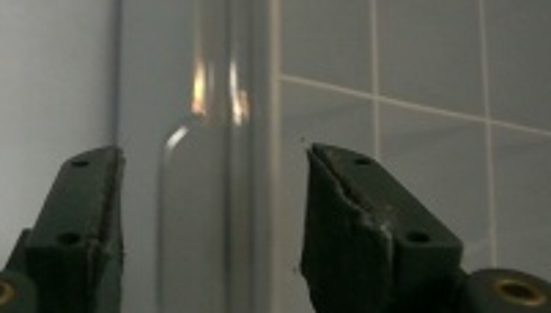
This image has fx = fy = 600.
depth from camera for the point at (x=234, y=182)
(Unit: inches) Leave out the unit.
3.9
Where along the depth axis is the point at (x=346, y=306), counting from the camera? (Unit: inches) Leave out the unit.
3.5
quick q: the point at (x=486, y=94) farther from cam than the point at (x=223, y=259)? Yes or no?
yes
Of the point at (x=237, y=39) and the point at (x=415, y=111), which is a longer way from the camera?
point at (x=415, y=111)
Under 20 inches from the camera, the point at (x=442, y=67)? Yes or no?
yes
